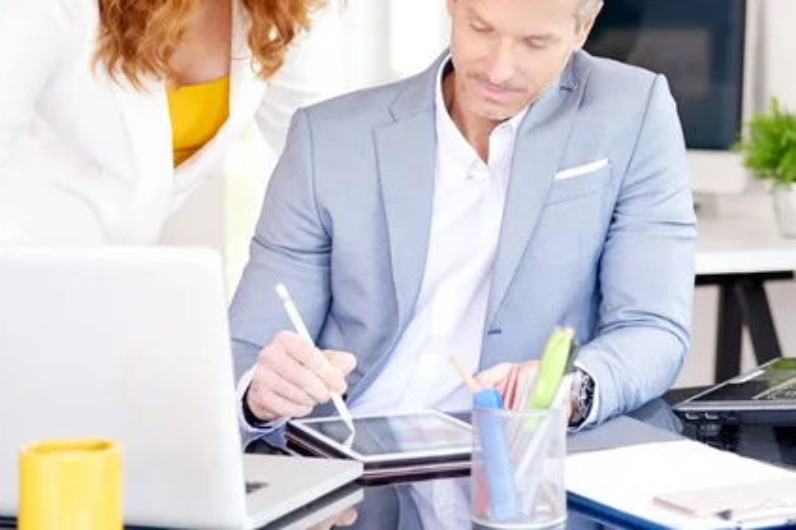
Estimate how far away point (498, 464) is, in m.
1.36
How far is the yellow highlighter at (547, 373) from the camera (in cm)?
138.8
